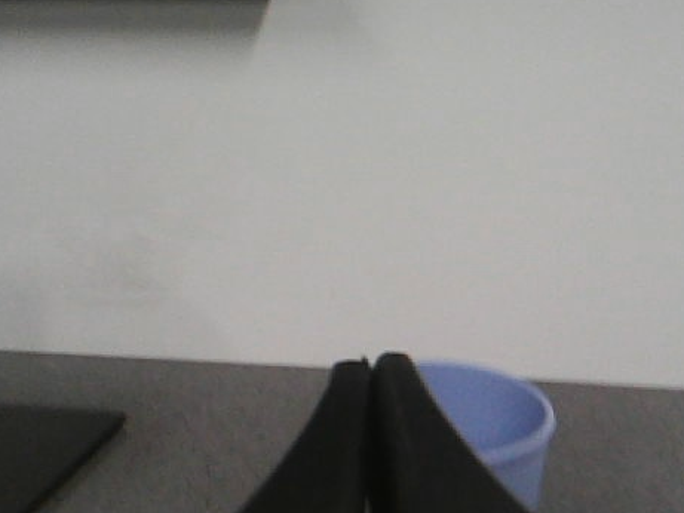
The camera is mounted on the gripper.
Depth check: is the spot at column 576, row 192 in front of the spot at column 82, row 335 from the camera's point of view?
Yes
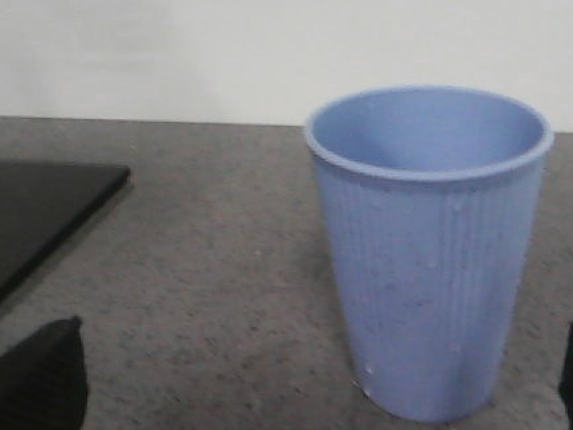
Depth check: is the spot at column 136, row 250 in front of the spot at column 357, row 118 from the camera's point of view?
No
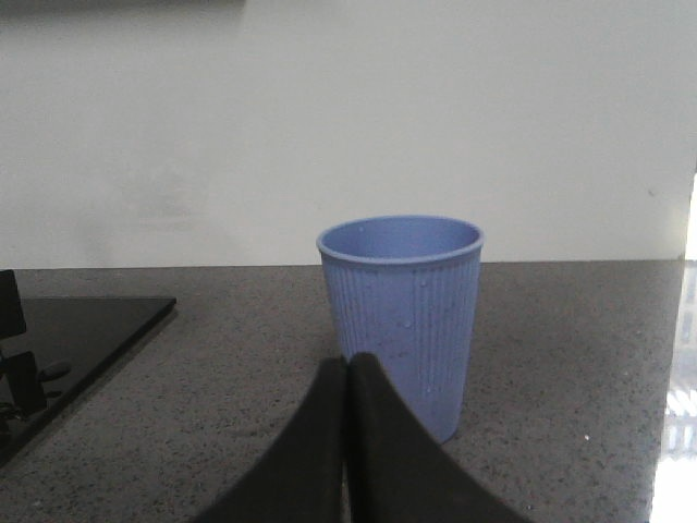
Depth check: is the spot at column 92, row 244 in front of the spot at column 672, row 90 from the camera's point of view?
No
